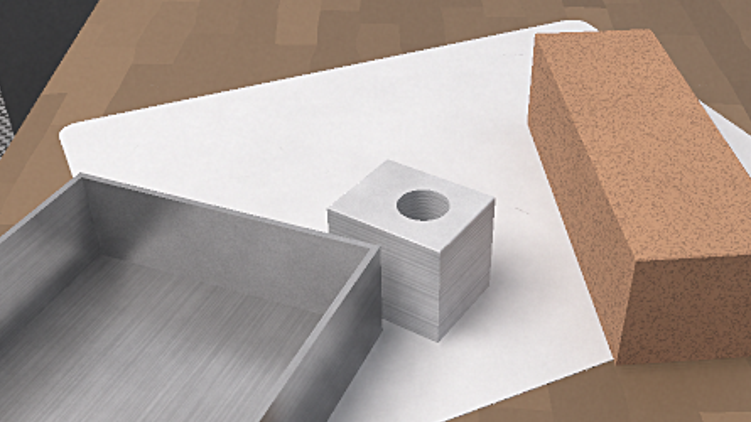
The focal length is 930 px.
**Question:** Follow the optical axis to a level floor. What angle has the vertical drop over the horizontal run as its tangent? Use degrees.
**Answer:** 36

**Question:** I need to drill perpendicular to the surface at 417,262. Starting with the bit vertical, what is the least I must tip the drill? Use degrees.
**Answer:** 90

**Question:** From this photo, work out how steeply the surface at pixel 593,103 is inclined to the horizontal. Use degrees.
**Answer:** 0

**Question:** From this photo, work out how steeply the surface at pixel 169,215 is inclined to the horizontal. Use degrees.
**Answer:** 90

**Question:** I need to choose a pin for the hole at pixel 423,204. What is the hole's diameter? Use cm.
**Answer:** 2.5

